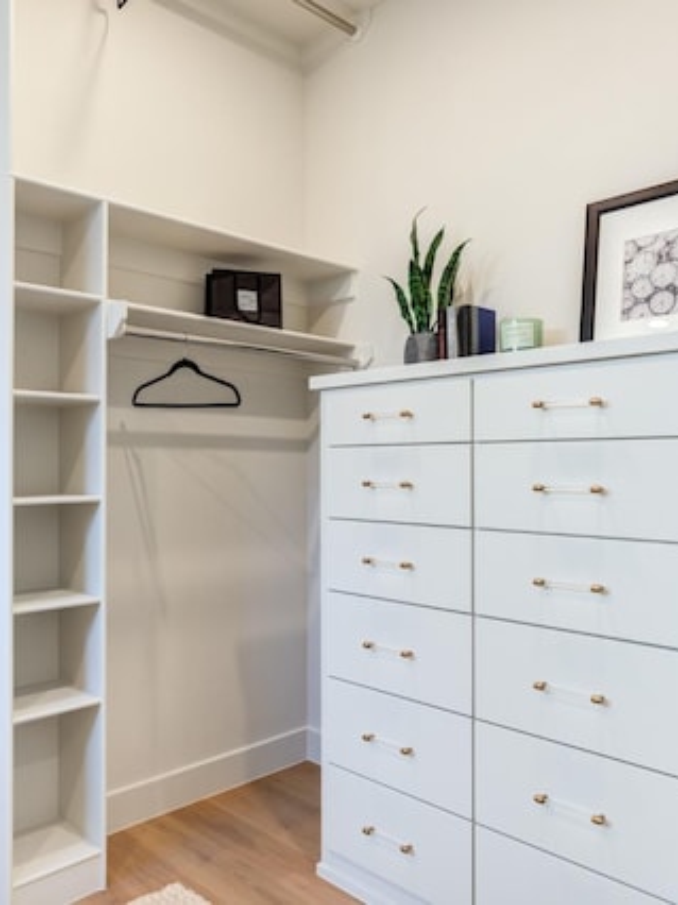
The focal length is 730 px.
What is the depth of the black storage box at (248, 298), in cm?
257.4
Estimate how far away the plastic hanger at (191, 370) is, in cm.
252.7
